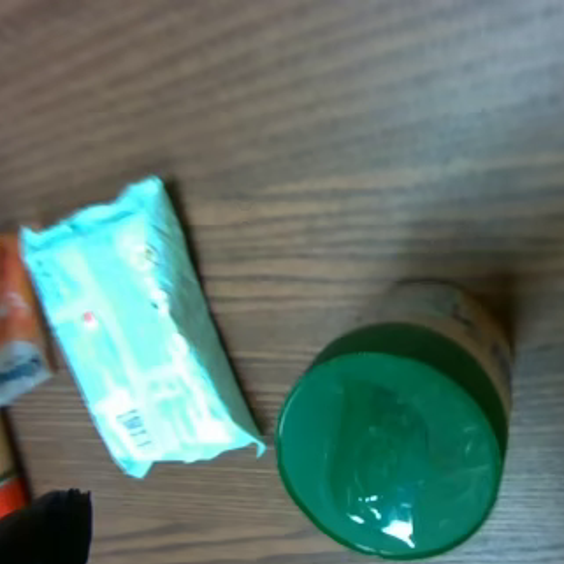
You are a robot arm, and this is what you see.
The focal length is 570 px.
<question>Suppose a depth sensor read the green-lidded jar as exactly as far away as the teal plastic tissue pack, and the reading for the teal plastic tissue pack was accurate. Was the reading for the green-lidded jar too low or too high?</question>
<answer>too high</answer>
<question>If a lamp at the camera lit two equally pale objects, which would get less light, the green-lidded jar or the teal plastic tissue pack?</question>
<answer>the teal plastic tissue pack</answer>
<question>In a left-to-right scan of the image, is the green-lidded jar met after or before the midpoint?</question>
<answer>after</answer>
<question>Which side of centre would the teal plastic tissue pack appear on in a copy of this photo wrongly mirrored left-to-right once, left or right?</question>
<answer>right</answer>
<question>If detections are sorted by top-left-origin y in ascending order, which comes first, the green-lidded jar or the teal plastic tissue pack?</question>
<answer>the teal plastic tissue pack</answer>
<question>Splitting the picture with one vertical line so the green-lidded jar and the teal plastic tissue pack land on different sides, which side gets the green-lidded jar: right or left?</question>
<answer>right</answer>
